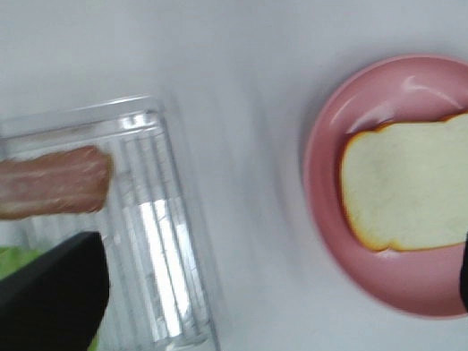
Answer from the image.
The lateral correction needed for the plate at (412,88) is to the right.
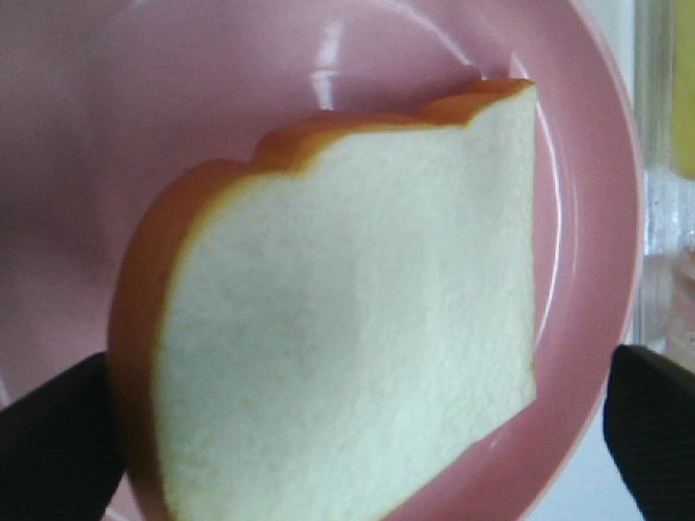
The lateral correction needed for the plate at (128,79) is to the left.
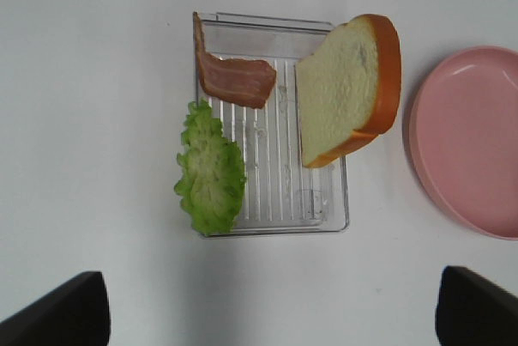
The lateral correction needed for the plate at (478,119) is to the right.
